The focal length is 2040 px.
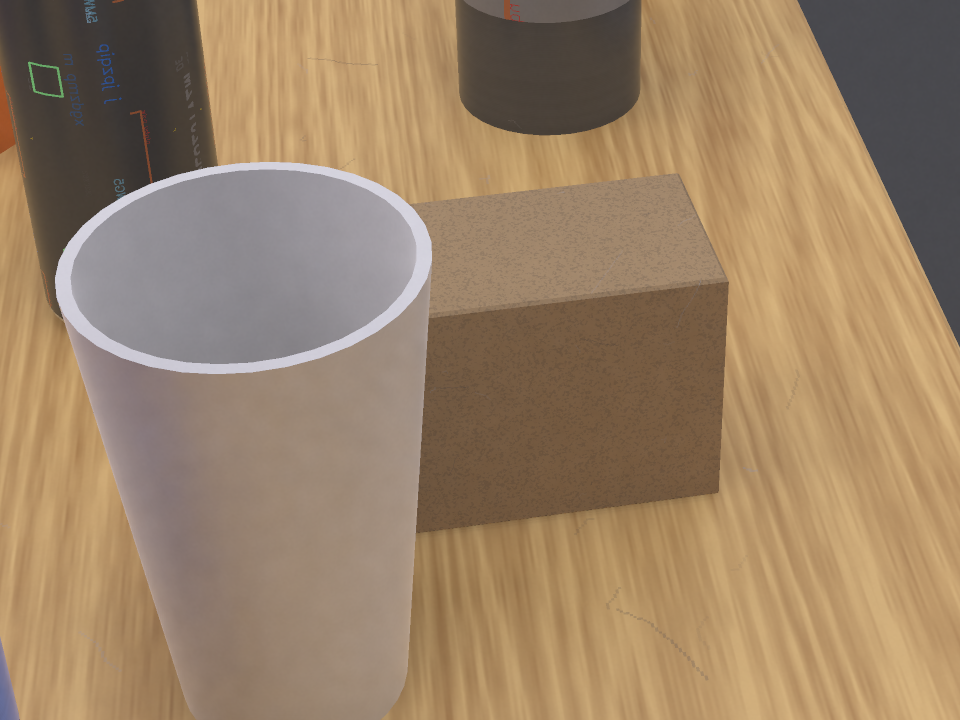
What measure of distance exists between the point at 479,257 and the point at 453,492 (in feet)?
0.191

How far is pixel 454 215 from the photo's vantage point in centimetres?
49.4

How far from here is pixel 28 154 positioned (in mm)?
539

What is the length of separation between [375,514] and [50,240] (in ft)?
0.608

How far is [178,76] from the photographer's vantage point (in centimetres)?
52.8

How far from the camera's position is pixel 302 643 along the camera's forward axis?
1.378 feet

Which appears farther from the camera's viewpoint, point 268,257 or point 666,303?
point 666,303

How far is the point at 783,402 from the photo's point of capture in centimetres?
53.7

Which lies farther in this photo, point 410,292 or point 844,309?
point 844,309

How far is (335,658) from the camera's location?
1.400 feet

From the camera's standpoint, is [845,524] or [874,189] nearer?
[845,524]

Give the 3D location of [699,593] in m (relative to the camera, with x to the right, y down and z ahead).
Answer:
(0.052, 0.055, 0.480)

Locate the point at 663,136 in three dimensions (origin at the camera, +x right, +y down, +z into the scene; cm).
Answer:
(5.8, -7.1, 64.8)

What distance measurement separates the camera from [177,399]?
0.374 metres

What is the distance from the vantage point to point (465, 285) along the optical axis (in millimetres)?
470

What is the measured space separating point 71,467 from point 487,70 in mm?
201

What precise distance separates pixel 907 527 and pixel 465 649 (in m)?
0.114

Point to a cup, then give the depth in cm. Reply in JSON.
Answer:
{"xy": [266, 448], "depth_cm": 38.1}
